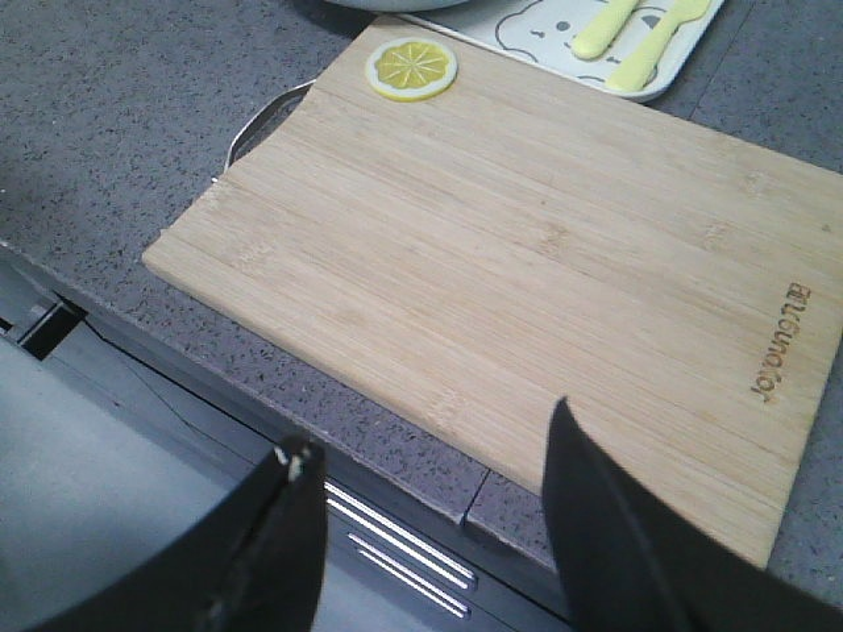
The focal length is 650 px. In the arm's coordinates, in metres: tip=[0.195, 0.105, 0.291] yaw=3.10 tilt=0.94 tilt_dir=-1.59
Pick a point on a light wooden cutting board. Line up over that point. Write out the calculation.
Light wooden cutting board: at (527, 263)
Spot straight below the gripper: (447, 617)
Gap right in the picture ≈ 0.047 m
Gap up in the picture ≈ 0.165 m
Picture right, in the arm's axes = (cos(yaw), sin(yaw)) = (cos(3.10), sin(3.10)) = (-0.999, 0.042)
Picture up, in the arm's axes = (-sin(yaw), cos(yaw)) = (-0.042, -0.999)
Move = gap right × picture right + gap up × picture up = 0.047 × (-0.999, 0.042) + 0.165 × (-0.042, -0.999) = (-0.054, -0.163) m
New position = tip + move = (0.195, 0.105) + (-0.054, -0.163) = (0.141, -0.058) m
Distance to move = √((-0.054)² + (-0.163)²) = 0.172 m
Lined up before moving (within 0.02 m)? 0.172 ≥ 0.02, so no
